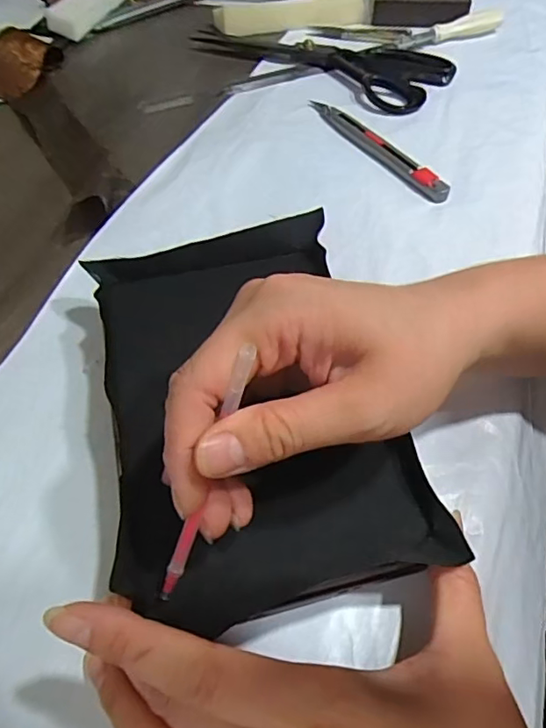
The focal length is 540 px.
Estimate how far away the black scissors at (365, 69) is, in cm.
50.7
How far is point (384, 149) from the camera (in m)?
0.424
